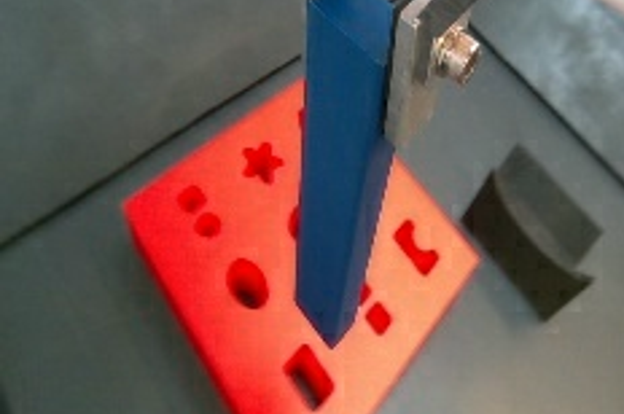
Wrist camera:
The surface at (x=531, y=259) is 3.9 cm above the tabletop.
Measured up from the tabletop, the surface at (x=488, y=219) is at 3.2 cm.
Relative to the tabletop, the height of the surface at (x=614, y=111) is 4.1 cm.
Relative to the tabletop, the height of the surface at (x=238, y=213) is 4.9 cm.
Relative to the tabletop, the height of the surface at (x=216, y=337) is 4.8 cm.
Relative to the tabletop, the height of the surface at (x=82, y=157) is 2.4 cm.
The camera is 37.6 cm above the tabletop.
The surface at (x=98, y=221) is 0.0 cm above the tabletop.
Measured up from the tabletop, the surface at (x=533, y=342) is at 0.0 cm.
